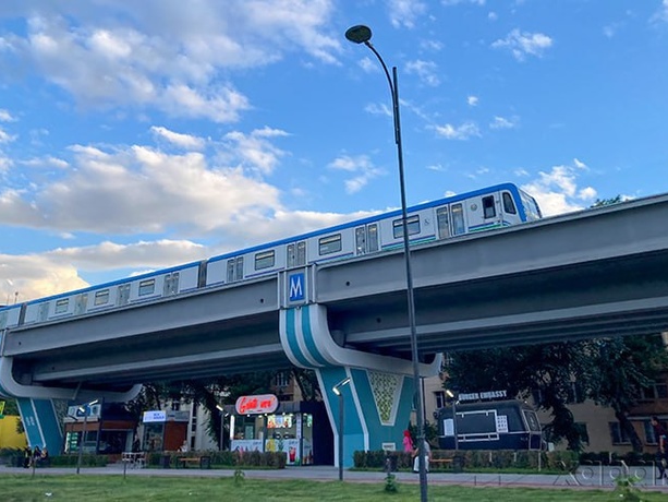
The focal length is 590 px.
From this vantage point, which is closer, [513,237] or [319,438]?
[513,237]

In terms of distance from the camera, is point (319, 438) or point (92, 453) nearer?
point (319, 438)

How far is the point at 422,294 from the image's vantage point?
84.6 ft

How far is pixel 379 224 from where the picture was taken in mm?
27589

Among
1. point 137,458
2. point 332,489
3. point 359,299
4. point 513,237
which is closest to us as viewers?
point 332,489

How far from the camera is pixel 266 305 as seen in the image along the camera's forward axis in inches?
1134

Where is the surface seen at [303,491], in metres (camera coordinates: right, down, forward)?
(-0.91, 7.20, 17.71)

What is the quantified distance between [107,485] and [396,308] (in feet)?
45.5

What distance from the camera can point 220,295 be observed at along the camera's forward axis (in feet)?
99.7

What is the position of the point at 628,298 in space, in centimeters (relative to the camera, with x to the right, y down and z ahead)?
(1104, 178, 2206)

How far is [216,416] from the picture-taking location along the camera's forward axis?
5467 centimetres

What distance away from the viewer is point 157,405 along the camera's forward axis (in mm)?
59463

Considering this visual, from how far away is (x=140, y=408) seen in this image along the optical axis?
60233 millimetres

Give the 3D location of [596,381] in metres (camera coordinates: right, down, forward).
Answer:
(16.08, 7.98, 36.02)

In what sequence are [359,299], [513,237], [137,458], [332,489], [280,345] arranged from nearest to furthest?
[332,489] < [513,237] < [359,299] < [280,345] < [137,458]

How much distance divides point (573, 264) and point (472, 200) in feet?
19.8

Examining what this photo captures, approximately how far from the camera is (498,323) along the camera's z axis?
24.8 meters

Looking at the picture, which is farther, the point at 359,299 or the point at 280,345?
the point at 280,345

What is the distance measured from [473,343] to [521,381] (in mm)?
11968

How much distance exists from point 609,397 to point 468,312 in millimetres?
18379

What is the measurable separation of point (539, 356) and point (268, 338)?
17.8 meters

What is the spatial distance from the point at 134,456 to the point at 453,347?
2510 cm

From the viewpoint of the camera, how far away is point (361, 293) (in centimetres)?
2585
